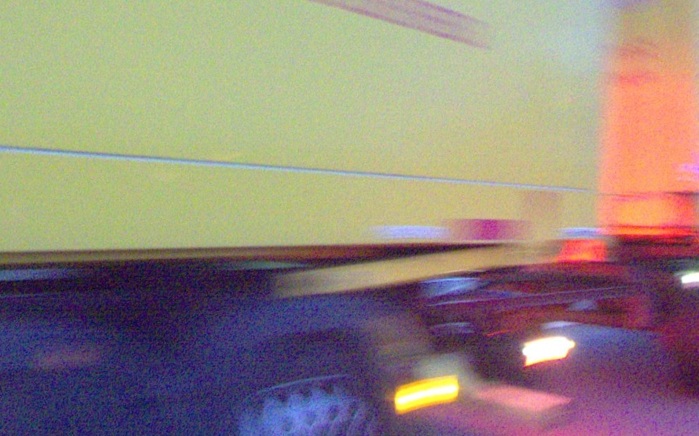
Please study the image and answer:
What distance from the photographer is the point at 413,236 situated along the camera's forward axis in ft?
10.9

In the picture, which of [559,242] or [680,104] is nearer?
[559,242]

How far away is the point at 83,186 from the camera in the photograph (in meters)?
2.16

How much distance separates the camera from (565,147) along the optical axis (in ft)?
14.1

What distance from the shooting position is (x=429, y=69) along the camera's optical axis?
338 centimetres

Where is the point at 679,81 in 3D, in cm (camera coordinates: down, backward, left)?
(-104, -612, -258)

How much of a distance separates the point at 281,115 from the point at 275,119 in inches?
1.6

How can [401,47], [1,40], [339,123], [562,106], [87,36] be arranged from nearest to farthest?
[1,40]
[87,36]
[339,123]
[401,47]
[562,106]

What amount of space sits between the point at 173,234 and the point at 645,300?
5.41m

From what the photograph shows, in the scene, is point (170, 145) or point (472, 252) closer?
point (170, 145)

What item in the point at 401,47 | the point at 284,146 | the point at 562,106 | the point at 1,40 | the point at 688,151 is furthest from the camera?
the point at 688,151

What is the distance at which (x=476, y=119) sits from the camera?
12.0 feet

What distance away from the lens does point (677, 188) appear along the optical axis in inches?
241

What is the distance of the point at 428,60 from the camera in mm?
3345

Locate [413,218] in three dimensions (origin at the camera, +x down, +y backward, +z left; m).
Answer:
(0.00, -3.32, -0.28)

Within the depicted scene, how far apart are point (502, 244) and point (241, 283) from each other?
143cm

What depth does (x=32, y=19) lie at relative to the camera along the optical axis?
6.61 ft

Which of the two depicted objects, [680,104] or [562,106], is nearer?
[562,106]

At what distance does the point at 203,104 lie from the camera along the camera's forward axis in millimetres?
2496

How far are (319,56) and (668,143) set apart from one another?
4.21m

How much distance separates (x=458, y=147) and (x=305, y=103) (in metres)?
0.98

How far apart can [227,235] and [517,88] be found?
196 cm

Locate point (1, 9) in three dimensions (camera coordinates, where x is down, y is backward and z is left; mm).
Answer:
(-560, -1955, 970)
